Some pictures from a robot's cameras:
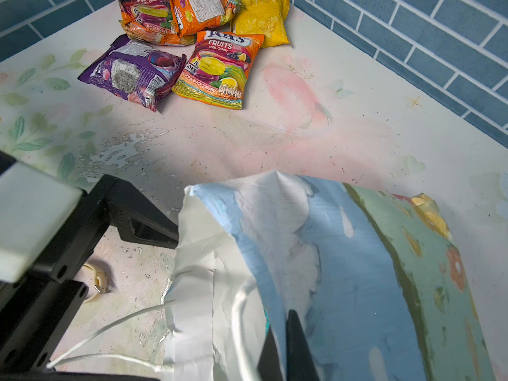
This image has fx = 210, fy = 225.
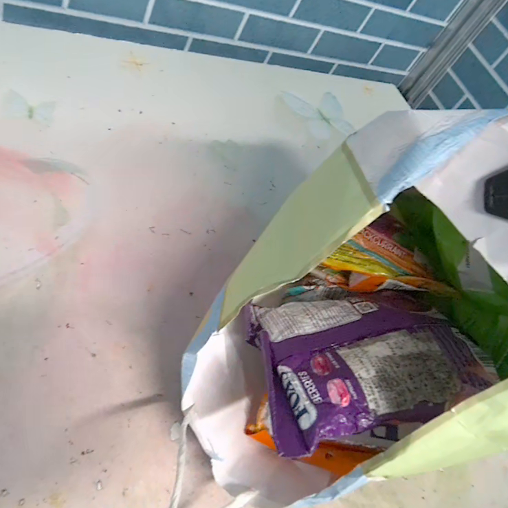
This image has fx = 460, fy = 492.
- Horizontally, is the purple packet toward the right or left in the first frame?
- left
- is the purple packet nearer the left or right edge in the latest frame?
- right
